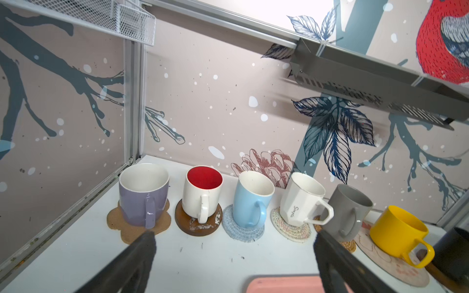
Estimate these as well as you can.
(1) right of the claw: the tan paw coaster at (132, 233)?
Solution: No.
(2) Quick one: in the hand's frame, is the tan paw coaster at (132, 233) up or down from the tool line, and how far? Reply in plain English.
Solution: Shift 0.191 metres down.
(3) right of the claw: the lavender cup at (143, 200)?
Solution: No.
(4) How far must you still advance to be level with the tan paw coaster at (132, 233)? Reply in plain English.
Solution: I'd say 0.145 metres.
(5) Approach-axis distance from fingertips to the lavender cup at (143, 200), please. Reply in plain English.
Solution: Estimated 0.156 metres.
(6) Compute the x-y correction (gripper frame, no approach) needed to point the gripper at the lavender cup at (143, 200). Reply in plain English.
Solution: The gripper should go 0.154 metres left and 0.125 metres down.
